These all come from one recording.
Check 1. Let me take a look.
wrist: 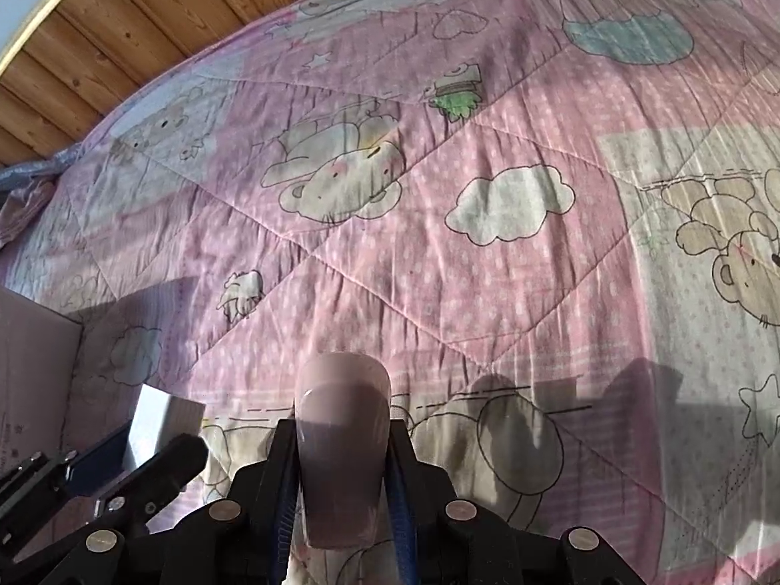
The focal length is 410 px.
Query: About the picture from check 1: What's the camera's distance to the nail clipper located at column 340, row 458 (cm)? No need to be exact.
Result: The camera is 10 cm from the nail clipper located at column 340, row 458.
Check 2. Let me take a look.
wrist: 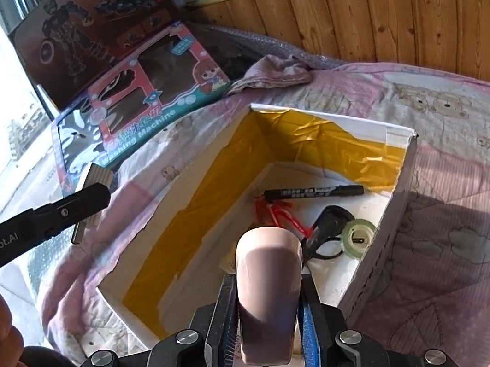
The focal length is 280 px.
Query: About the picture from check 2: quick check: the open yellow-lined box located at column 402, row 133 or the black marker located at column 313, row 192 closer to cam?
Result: The open yellow-lined box.
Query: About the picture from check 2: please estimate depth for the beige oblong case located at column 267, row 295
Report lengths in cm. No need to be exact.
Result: Roughly 10 cm from the viewpoint.
